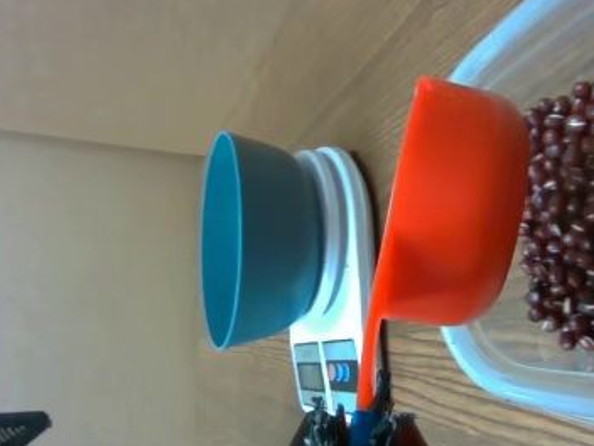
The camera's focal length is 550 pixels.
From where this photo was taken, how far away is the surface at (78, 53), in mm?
790mm
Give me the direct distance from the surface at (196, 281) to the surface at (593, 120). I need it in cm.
110.1cm
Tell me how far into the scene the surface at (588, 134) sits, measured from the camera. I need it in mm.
173mm
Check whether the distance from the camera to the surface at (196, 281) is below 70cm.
no
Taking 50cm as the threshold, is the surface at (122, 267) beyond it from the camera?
yes
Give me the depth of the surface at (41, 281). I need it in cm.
110.3cm
